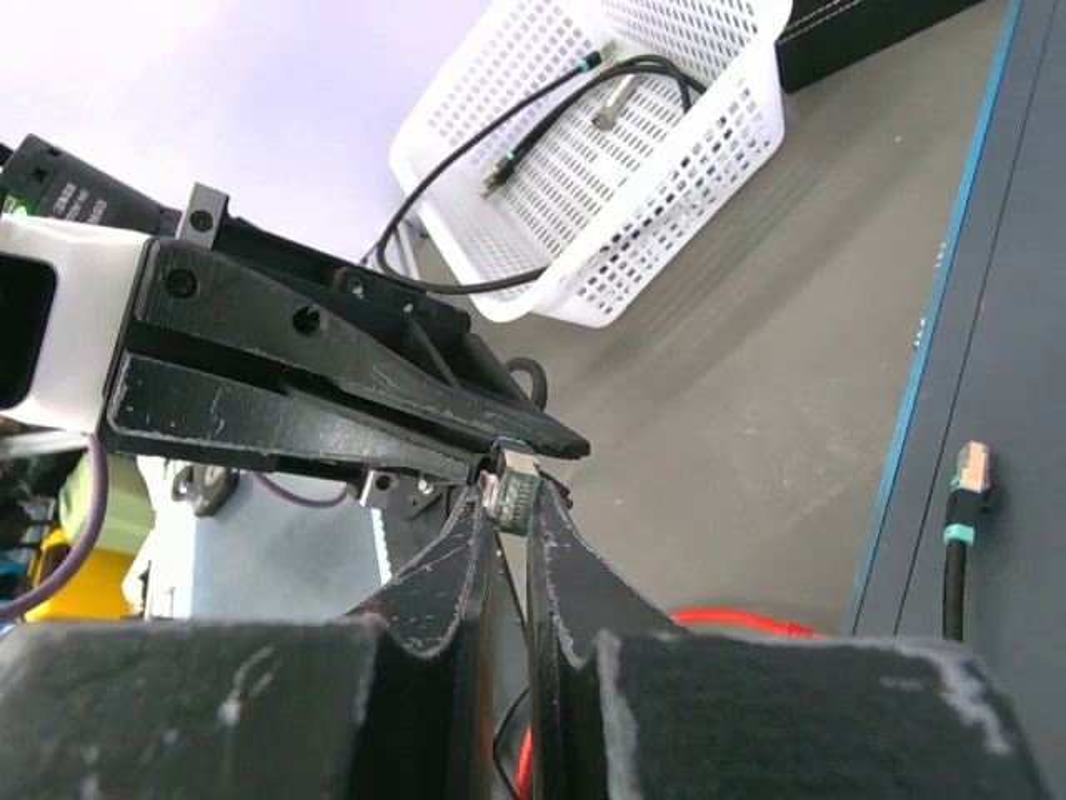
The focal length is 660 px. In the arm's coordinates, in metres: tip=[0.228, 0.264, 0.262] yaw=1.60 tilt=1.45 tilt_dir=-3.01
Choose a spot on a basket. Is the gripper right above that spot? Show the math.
Basket: pixel (623, 204)
Spot straight below the gripper: (841, 650)
Gap right in the image: about -0.037 m
Gap up in the image: about 0.243 m
Image right, in the arm's axes = (cos(yaw), sin(yaw)) = (cos(1.60), sin(1.60)) = (-0.029, 1.000)
Image up, in the arm's axes = (-sin(yaw), cos(yaw)) = (-1.000, -0.029)
Move = gap right * image right + gap up * image up = -0.037 * (-0.029, 1.000) + 0.243 * (-1.000, -0.029) = (-0.242, -0.044) m
New position = tip + move = (0.228, 0.264) + (-0.242, -0.044) = (-0.014, 0.220) m
Distance to move = sqrt((-0.242)^2 + (-0.044)^2) = 0.246 m
Lined up (within 0.02 m)? 0.246 >= 0.02, so no
